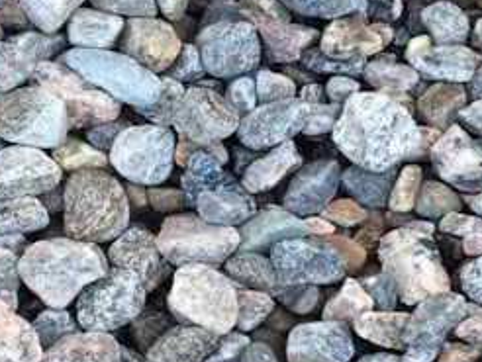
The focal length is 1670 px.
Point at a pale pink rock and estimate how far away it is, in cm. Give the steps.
Position in the image: (194, 241)
Edges: (157, 237), (238, 245)
Apparent size = √((238 − 157)² + (245 − 237)²) = 81 px
Actual size ≈ 3.5 cm
Depth = focal length × actual size / apparent size = 1670 × 3.5 / 81 = 72.2 cm
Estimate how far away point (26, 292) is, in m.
0.733
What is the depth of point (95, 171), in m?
0.751
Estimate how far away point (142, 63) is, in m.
0.771
